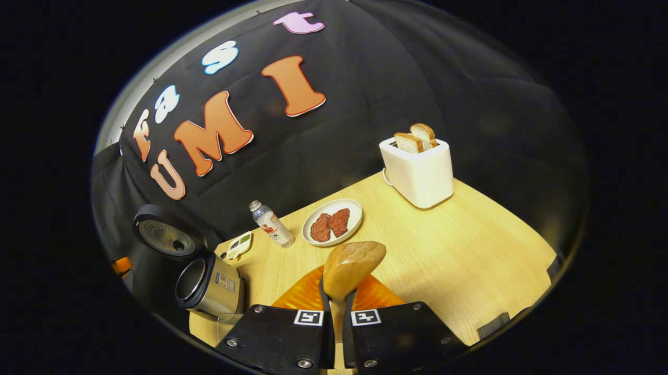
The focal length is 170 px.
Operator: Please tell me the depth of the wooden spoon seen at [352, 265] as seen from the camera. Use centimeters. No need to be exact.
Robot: 9 cm, roughly.
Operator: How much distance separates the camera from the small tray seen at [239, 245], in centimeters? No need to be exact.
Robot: Looks like 62 cm.
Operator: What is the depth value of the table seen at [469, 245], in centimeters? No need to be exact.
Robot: It's about 23 cm away.
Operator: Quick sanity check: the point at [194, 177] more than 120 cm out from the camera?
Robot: no
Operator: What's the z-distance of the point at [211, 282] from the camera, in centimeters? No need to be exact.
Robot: 25 cm from the camera.
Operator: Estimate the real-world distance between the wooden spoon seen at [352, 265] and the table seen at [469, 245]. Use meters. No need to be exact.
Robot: Straight line: 0.29 m.
